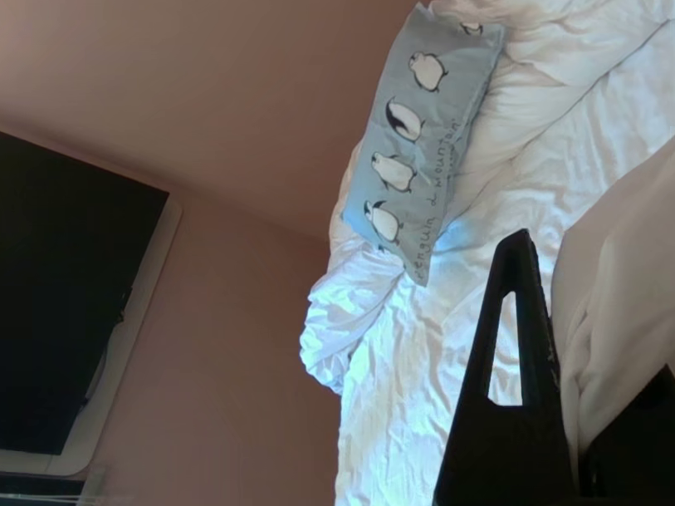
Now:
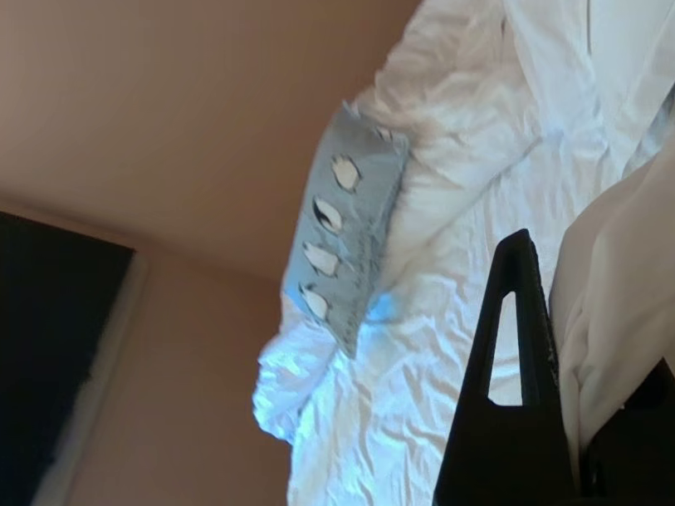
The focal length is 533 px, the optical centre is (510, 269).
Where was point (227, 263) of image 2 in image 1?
[262, 214]
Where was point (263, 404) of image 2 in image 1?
[312, 344]
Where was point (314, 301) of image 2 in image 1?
[382, 220]
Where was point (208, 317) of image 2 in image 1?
[243, 267]
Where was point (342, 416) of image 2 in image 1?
[404, 354]
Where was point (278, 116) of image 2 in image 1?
[324, 52]
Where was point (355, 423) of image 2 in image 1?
[423, 359]
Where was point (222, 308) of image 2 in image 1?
[257, 259]
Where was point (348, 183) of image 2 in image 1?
[430, 81]
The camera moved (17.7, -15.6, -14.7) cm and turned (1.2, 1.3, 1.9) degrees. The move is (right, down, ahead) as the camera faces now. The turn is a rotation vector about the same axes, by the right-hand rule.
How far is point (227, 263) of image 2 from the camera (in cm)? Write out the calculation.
Same point in image 1: (262, 214)
Lens distortion: small
Corrected for the turn = (262, 214) rotated by (-1.2, -1.3, -1.9) degrees = (246, 233)
Disparity in y = 233 - 263 = -30 px
Pixels from centre = 233 - 269 = -36 px
Depth = (focal length × move down - pixels from centre × move ahead) / disparity = (533 × (-15.6) - (-36) × (-14.7)) / (-30) = (-8314.8 - 529.2) / (-30) = -8844 / (-30) = 294.8 cm
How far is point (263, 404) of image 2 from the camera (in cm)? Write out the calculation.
Same point in image 1: (312, 344)
Lens distortion: small
Corrected for the turn = (312, 344) rotated by (-1.2, -1.3, -1.9) degrees = (300, 363)
Disparity in y = 363 - 404 = -41 px
Pixels from centre = 363 - 269 = 94 px
Depth = (focal length × move down - pixels from centre × move ahead) / disparity = (533 × (-15.6) - 94 × (-14.7)) / (-41) = (-8314.8 - (-1381.8)) / (-41) = -6933 / (-41) = 169.1 cm
